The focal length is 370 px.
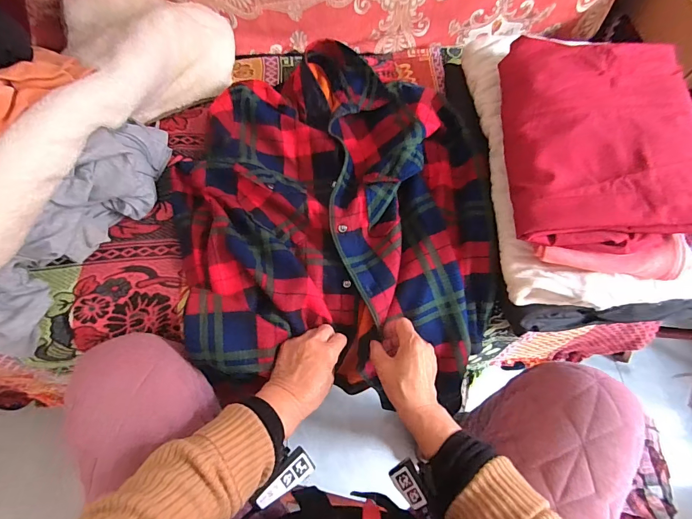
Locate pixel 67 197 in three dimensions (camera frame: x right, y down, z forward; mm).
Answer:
(-350, -78, 462)

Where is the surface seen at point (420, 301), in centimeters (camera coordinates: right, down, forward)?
(10.1, 5.8, 50.3)

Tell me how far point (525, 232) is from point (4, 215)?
0.582 m

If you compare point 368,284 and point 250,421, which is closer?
point 250,421

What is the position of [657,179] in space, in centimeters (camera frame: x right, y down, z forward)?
(36.7, -9.4, 43.3)

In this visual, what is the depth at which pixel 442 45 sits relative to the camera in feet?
2.429

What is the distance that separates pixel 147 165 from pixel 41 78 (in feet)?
0.503

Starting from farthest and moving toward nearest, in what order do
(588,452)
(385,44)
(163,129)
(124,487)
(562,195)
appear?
(385,44), (163,129), (562,195), (588,452), (124,487)

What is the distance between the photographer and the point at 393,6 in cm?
66.3

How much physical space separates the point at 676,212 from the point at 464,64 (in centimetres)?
40.4

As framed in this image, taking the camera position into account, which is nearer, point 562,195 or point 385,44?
point 562,195

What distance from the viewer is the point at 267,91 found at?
0.617 m

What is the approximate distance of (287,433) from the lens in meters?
0.400

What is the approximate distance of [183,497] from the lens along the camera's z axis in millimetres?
301

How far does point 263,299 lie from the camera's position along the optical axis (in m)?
0.476

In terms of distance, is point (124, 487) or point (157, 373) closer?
point (124, 487)

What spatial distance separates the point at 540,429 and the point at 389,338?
0.195m

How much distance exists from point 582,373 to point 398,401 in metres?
0.213

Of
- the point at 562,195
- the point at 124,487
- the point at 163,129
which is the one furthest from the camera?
the point at 163,129

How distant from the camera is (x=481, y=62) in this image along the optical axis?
2.034 ft

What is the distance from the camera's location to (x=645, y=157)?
446 mm

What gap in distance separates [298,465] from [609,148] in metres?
0.529

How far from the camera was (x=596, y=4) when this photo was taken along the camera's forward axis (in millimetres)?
687
